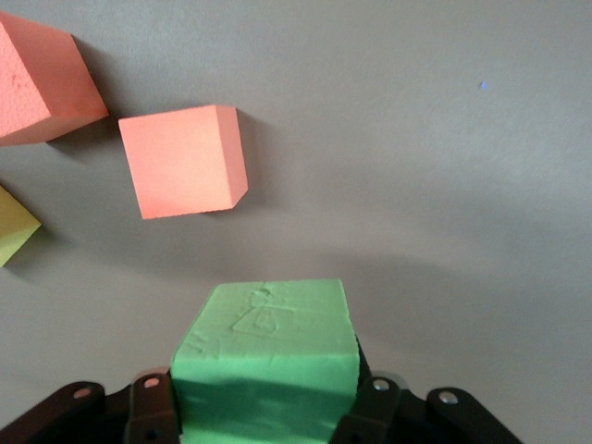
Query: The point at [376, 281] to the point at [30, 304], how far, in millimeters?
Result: 306
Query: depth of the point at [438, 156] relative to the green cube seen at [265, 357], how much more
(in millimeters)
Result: 159
